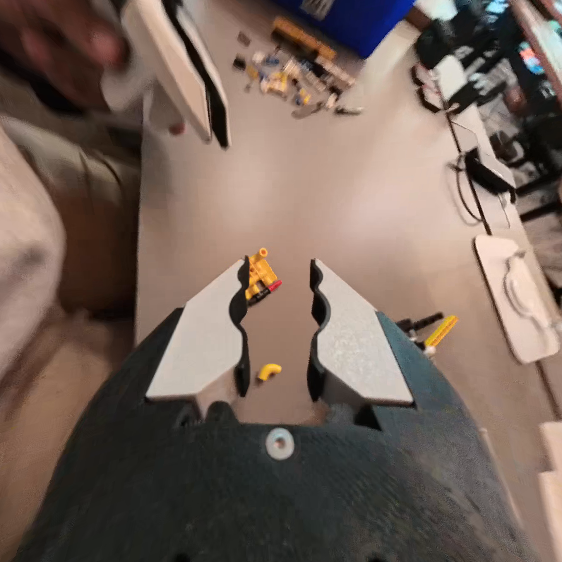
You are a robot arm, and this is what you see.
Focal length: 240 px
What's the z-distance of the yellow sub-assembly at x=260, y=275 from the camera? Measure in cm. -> 22.4
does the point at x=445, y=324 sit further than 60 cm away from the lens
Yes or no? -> no
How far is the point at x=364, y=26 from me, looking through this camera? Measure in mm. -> 389
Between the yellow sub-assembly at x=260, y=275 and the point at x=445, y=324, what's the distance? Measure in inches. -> 9.3
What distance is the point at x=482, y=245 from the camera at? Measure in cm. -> 42.8
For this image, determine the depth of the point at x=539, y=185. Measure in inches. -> 59.6
